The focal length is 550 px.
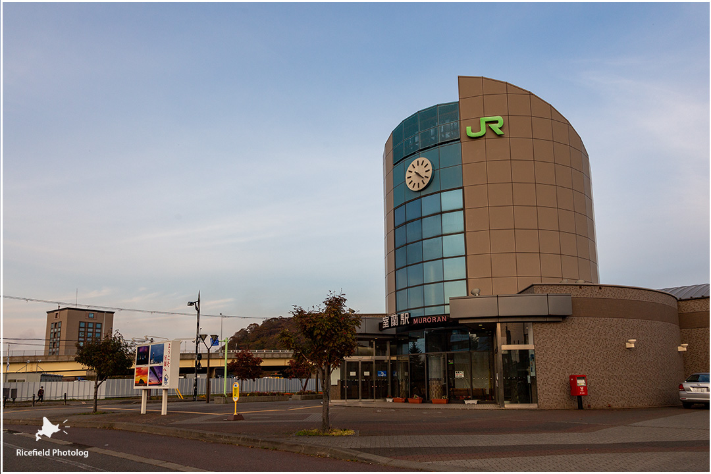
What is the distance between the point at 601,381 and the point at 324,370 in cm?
1535

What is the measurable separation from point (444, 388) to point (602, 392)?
835cm

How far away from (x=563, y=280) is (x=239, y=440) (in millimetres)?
22771

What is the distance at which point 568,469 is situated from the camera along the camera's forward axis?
10.3 metres

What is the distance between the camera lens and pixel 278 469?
426 inches

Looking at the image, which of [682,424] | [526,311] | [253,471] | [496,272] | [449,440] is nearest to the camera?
[253,471]

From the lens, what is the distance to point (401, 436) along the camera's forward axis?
1580cm

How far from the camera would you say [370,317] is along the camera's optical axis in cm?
3516

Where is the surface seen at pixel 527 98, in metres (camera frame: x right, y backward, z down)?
(10.54, -33.84, -8.48)

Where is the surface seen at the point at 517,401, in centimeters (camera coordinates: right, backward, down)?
(767, -2622, 782)

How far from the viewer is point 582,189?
3447 centimetres

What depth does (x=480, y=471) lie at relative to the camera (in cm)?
1024

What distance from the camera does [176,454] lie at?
12922 mm

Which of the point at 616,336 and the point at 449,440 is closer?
the point at 449,440

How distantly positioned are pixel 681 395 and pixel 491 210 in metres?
13.4

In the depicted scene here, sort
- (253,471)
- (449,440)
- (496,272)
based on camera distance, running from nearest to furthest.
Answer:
(253,471)
(449,440)
(496,272)

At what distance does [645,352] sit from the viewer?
27.0 m

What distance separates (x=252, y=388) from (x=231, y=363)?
4.54 metres

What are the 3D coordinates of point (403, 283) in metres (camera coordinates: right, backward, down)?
(3.11, -36.06, 3.03)

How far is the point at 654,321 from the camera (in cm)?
2794

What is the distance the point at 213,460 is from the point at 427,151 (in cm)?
2692

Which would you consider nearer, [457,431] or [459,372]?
[457,431]

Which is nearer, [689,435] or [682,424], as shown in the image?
[689,435]
